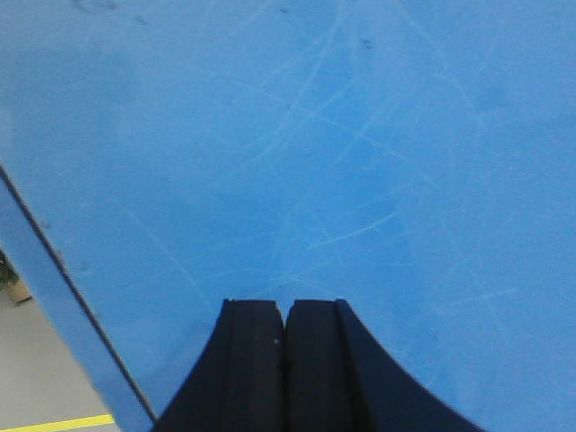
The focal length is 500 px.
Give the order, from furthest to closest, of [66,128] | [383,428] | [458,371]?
1. [458,371]
2. [66,128]
3. [383,428]

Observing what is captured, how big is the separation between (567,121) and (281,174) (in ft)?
0.385

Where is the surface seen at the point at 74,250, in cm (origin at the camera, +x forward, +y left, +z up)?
(18.8, 8.0, -1.3)

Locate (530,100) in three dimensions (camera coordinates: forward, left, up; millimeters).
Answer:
(197, -95, 46)

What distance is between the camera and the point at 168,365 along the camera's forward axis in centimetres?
20.5

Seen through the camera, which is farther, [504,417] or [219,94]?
[504,417]

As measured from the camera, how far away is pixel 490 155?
201 mm

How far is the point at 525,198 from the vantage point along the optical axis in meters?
0.208

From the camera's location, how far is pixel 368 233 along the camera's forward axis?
0.203m

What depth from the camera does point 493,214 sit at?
208 mm

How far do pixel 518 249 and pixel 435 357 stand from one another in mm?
60

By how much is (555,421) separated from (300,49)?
0.694ft

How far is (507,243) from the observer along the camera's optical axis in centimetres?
21.2

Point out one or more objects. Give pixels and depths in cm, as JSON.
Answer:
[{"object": "tall glossy bright-blue door panel", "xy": [365, 130], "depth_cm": 19.2}]

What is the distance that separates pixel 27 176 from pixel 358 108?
12.4cm

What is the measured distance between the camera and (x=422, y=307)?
0.216 m

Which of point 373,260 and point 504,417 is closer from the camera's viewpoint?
point 373,260

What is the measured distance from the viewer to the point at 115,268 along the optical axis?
0.626 ft
